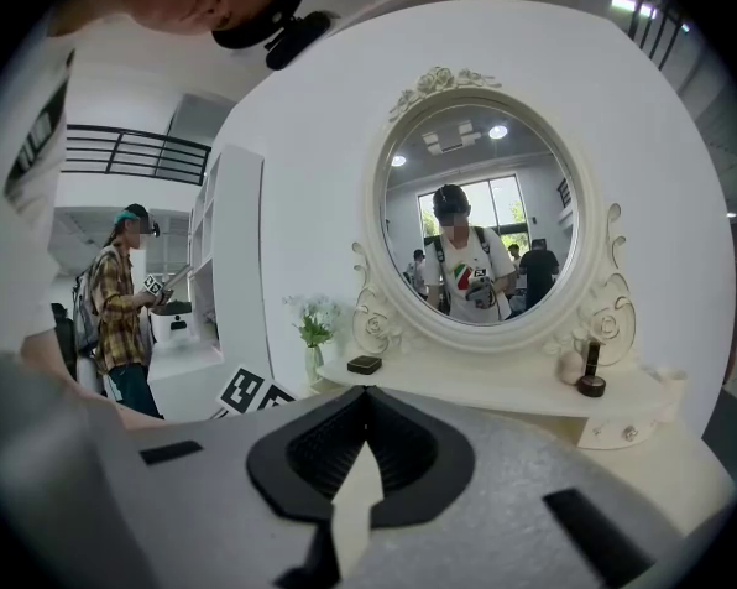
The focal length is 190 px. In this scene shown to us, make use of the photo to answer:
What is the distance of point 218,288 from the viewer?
2.386 ft

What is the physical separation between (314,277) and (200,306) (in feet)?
3.96

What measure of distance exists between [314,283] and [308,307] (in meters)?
0.19

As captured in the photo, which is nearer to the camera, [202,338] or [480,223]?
[480,223]

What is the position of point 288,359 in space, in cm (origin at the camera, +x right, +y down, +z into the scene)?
(-37.3, 30.4, 80.3)

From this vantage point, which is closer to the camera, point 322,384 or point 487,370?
point 487,370

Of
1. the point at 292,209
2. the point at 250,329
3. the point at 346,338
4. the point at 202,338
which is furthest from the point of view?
the point at 202,338

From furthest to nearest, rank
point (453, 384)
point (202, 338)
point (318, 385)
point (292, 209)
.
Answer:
point (202, 338) > point (292, 209) > point (318, 385) > point (453, 384)

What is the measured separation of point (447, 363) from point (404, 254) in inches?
10.88

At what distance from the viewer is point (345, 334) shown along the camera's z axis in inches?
24.08

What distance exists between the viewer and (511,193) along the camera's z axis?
1.023ft

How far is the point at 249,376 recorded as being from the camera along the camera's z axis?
0.20 metres

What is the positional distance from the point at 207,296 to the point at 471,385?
5.343 ft

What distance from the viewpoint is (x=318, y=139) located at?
23.41 inches

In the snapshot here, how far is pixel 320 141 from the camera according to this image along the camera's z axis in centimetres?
58.7

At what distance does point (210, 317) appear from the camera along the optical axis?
1098mm

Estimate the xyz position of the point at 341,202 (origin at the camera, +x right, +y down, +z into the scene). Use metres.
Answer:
(-0.081, -0.284, 0.536)

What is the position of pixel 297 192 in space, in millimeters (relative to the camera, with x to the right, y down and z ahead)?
(-288, -417, 676)

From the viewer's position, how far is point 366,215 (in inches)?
18.36

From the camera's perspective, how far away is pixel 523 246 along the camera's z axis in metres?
0.31

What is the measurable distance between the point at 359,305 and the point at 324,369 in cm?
19.3

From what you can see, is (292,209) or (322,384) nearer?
(322,384)

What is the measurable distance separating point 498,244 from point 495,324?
0.17m
